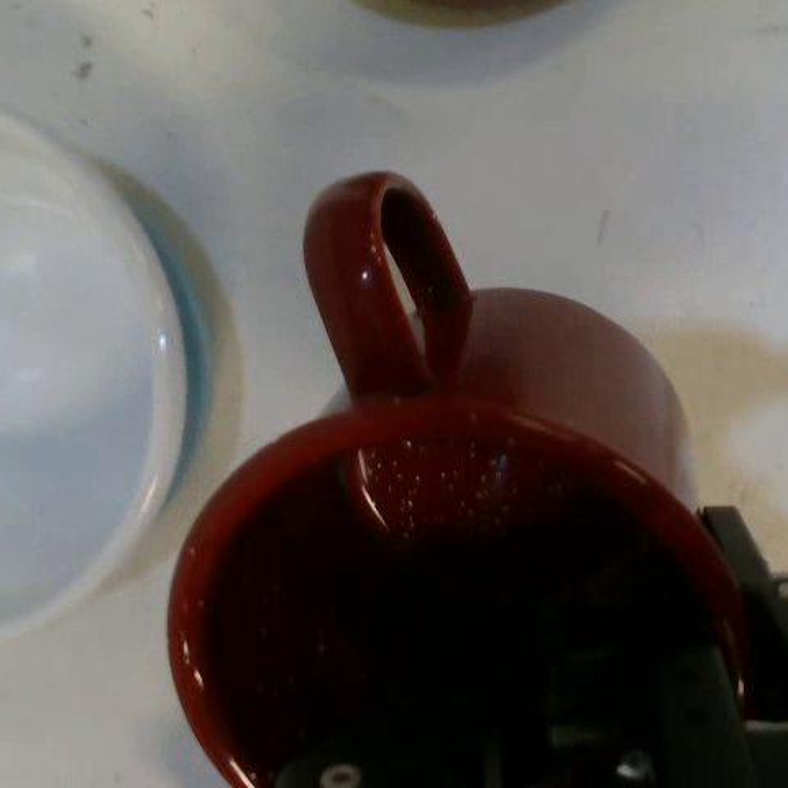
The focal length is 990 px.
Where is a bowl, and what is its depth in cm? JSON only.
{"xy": [76, 412], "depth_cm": 32.4}
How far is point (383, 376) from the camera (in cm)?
13.7
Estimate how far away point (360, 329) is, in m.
0.137
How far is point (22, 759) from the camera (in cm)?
34.3
